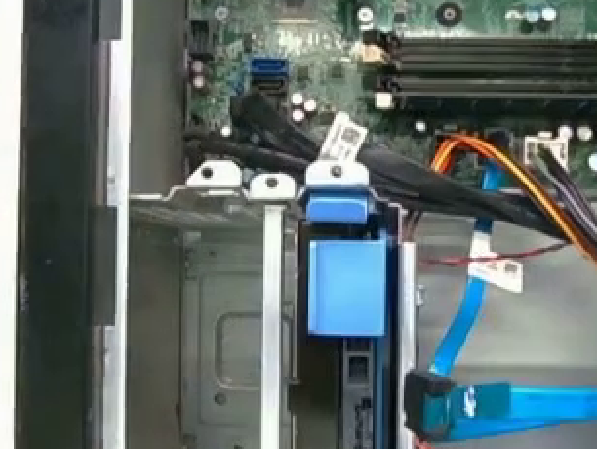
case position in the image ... column 63, row 369
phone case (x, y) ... Not in frame
